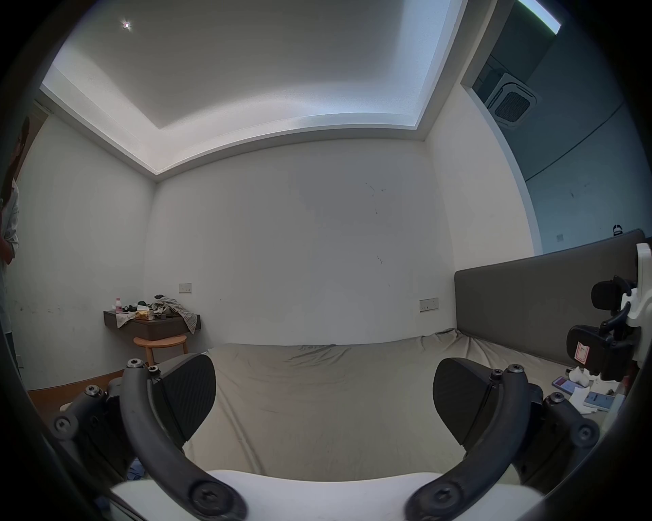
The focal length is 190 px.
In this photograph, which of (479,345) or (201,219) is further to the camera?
(201,219)

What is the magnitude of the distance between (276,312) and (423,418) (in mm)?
1263

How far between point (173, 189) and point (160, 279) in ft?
3.503

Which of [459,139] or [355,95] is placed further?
[355,95]

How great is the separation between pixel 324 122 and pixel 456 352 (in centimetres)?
219.8

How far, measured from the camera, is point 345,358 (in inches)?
44.36

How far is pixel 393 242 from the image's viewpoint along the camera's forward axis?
1504mm

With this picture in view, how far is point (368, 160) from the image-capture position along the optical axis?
5.301ft

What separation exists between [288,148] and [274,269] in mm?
1193

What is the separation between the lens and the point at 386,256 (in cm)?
149.2

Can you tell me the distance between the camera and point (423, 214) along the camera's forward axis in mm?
1521

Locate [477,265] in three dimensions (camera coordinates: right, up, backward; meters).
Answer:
(1.113, -0.031, -1.144)

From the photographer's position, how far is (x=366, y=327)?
1.426m

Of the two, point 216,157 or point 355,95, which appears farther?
point 216,157

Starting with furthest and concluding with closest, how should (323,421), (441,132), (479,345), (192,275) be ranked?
(192,275)
(441,132)
(479,345)
(323,421)

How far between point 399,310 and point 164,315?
1.880m

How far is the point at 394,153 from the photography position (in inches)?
63.56

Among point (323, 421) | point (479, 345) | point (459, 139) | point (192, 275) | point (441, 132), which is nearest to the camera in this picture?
point (323, 421)

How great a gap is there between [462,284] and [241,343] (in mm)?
1874

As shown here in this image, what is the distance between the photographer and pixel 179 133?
4.823ft

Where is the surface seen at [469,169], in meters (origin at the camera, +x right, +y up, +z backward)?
(1.060, 0.688, -1.073)

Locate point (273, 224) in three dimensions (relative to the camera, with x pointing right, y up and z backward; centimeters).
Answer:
(-44.3, 31.8, -157.9)

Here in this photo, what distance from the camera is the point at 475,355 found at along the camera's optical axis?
788 millimetres
